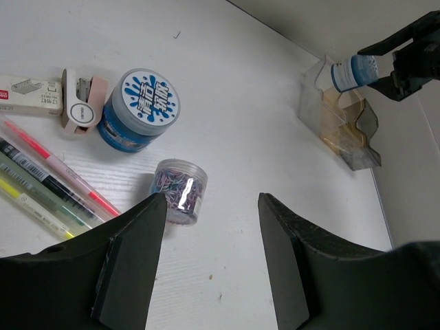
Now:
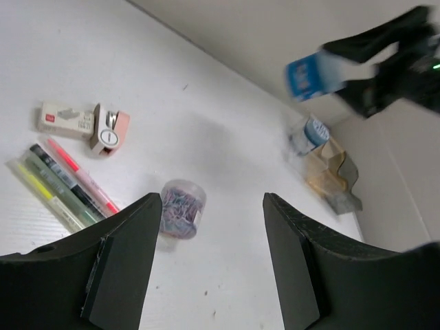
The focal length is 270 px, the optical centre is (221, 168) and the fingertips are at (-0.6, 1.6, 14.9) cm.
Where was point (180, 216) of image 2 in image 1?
[178, 203]
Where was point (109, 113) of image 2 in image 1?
[81, 81]
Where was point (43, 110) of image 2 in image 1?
out of view
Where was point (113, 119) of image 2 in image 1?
[86, 88]
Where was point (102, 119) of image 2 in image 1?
[70, 91]
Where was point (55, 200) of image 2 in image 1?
[23, 198]
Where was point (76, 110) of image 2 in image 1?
[36, 80]
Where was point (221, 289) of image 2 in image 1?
[227, 270]
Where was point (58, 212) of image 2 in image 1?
[29, 211]
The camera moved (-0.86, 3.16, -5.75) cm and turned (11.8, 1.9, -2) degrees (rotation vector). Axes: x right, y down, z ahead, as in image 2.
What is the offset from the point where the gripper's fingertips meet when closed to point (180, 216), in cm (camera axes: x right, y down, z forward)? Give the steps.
Match in image 1: (178, 203)
Lens distortion: small
Corrected for the turn = (178, 203) rotated by (-11.8, -1.9, 2) degrees = (164, 261)
Disparity in y = 261 - 216 = 45 px
Pixels from centre = 261 - 168 = 93 px
Depth = (focal length * move down - pixels from centre * move ahead) / disparity = (270 * 3.16 - 93 * (-5.75)) / 45 = (853.2 - (-534.75)) / 45 = 1387.95 / 45 = 30.8 cm
Right of the camera = (x - centre x) * depth / focal length = (180 - 221) * 30.8 / 270 = -4.7 cm
Down from the camera = (y - centre y) * depth / focal length = (216 - 168) * 30.8 / 270 = 5.5 cm
From the fingertips = (right, down, depth) - fingertips = (-4.7, 5.5, 30.8) - (-0.6, 1.6, 14.9) = (-4.1, 3.9, 15.9) cm
Between the fingers? no
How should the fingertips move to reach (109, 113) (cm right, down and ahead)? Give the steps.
Match in image 1: (81, 81)
Lens distortion: small
Corrected for the turn = (81, 81) rotated by (-11.8, -1.9, 2) degrees = (78, 134)
Disparity in x = 78 - 109 = -31 px
Pixels from centre = 78 - 221 = -143 px
Depth = (focal length * move right - pixels from centre * move ahead) / disparity = (270 * (-0.86) - (-143) * (-5.75)) / (-31) = (-232.2 - 822.25) / (-31) = -1054.45 / (-31) = 34.0 cm
Right of the camera: about -14.2 cm
Down from the camera: about -7.0 cm
From the fingertips = (right, down, depth) - fingertips = (-14.2, -7.0, 34.0) - (-0.6, 1.6, 14.9) = (-13.6, -8.6, 19.1) cm
Between the fingers? no
